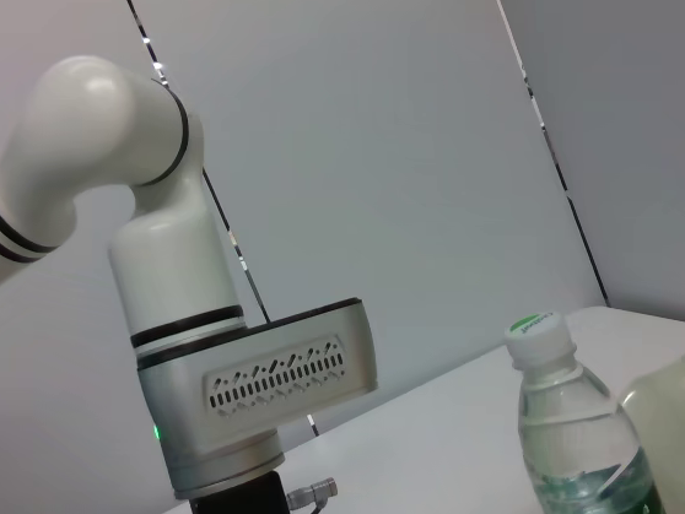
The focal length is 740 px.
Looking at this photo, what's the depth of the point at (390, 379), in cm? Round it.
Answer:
91 cm
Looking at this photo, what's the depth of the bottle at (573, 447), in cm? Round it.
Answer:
37 cm
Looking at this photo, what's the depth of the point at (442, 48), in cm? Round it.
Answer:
89 cm
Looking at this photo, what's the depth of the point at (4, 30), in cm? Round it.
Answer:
80 cm
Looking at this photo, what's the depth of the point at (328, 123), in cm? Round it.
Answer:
87 cm
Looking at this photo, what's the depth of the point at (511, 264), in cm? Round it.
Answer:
93 cm
